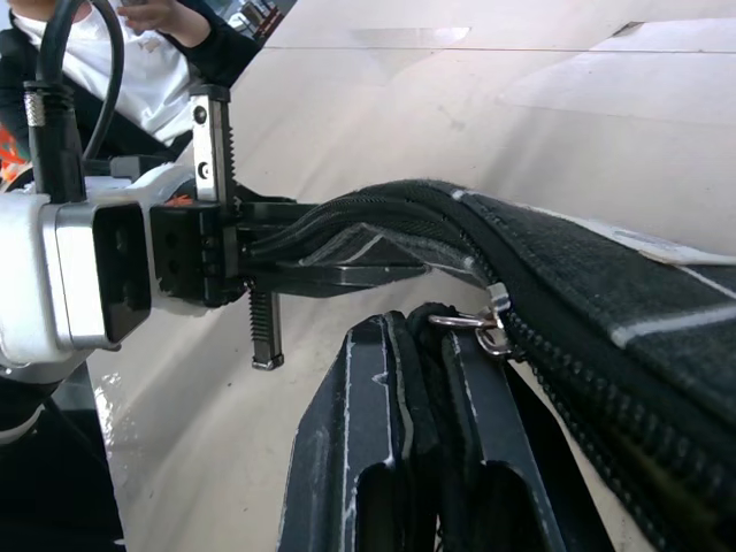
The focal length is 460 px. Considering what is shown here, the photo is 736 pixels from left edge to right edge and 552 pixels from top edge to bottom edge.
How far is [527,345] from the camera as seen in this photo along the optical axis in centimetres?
6.2

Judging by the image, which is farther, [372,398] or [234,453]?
[234,453]

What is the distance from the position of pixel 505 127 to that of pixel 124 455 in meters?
0.329

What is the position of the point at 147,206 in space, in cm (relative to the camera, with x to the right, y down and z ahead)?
(-7.4, -2.4, 15.6)

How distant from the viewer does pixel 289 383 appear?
247 mm

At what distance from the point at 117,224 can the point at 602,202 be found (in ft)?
0.588

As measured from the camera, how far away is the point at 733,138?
0.544 ft

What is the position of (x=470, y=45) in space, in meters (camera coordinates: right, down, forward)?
(0.070, -0.149, 0.289)

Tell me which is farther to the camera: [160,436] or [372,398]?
[160,436]

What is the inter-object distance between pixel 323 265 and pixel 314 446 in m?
0.098

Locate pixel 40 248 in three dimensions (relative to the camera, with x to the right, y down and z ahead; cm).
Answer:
(-8.7, -0.8, 12.1)

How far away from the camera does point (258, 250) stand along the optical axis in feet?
0.535

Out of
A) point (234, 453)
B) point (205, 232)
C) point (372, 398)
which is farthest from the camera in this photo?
point (234, 453)

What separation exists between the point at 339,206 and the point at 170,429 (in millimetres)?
247

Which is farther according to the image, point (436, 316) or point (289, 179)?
point (289, 179)

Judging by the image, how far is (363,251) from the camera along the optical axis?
0.143m

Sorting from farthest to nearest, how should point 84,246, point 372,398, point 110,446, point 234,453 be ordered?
point 110,446, point 234,453, point 84,246, point 372,398

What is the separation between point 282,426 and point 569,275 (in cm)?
20.3

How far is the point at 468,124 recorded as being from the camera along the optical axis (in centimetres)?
25.6

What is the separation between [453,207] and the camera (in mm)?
79

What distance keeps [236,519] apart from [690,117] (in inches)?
10.81

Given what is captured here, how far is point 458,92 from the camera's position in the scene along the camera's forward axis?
0.275 meters

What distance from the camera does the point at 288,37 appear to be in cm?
51.3
